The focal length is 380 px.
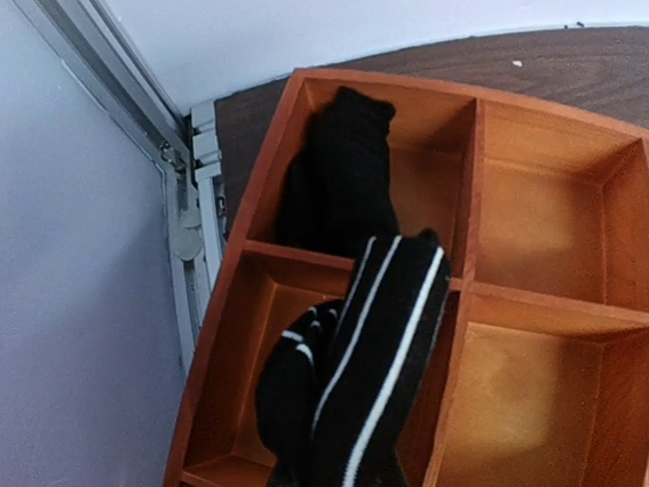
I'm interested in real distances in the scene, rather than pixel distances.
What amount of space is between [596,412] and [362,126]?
17.0 centimetres

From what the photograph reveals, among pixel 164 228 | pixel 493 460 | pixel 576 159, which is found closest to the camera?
pixel 493 460

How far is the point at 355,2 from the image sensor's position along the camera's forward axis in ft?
0.711

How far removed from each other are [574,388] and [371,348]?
0.421 ft

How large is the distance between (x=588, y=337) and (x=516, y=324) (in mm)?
38

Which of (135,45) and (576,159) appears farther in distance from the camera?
(135,45)

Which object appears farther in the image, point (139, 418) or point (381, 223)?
point (139, 418)

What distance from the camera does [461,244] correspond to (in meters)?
0.141

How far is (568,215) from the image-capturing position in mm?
171

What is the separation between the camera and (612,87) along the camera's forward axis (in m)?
0.199

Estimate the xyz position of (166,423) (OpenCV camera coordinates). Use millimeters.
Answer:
(-89, 101, 188)

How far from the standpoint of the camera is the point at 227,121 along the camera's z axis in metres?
0.234

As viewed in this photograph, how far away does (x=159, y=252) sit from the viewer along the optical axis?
0.824ft

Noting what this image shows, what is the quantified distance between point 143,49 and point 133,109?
41 millimetres

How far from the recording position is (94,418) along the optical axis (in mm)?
135

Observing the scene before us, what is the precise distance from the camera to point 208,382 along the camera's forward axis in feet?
0.423

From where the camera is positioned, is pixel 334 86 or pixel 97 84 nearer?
pixel 334 86

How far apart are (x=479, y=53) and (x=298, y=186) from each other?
0.547ft

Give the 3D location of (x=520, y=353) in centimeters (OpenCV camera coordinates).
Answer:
(8.7, 4.9, 15.1)

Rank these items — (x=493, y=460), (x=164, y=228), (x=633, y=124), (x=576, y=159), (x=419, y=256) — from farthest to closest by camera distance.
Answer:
(x=164, y=228), (x=633, y=124), (x=576, y=159), (x=493, y=460), (x=419, y=256)

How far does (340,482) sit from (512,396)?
0.378 feet

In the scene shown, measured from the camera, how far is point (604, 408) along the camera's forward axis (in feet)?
0.415

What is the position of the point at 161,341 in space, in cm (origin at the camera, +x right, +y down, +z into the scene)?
(-10.0, 6.0, 21.7)
